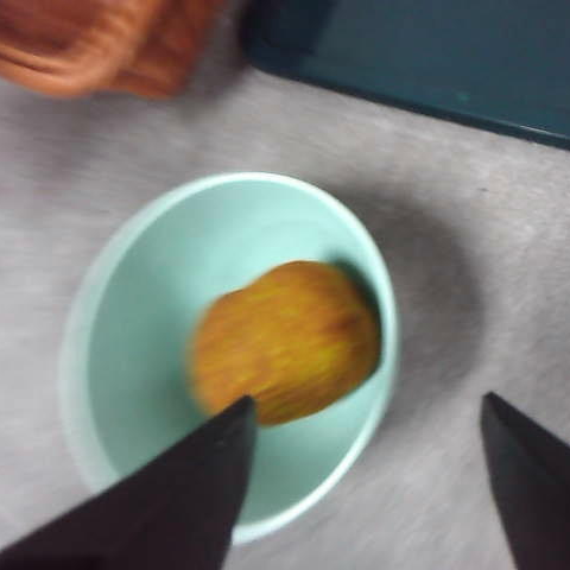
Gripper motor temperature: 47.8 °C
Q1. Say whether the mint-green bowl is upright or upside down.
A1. The mint-green bowl is upright, with its opening facing up.

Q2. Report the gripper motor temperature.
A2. 47.8 °C

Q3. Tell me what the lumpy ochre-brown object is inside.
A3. the round mint-green bowl

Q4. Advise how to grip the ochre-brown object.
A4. gently, by its sides, without squeezing hard

Q5. How far laterally do the gripper fingers have to travel to be aligned with the bowl seen at (132, 322)? (in mm) Format: JSON Positive means left.
A5. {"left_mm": 90}

